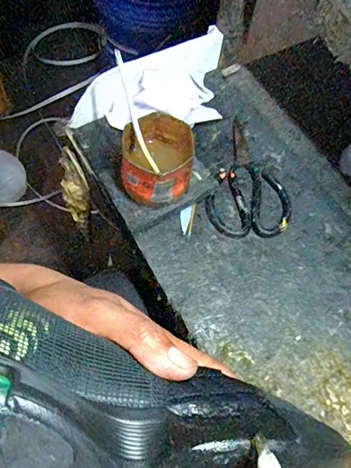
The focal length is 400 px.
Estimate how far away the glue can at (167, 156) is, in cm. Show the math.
Endpoints: (157, 111), (157, 206)
Real size ≈ 10.9 cm
Size in the image = 206 − 111 = 95 px
Distance from the camera = focal length × real size ÷ size in the image = 400 × 10.9 ÷ 95 = 45.9 cm
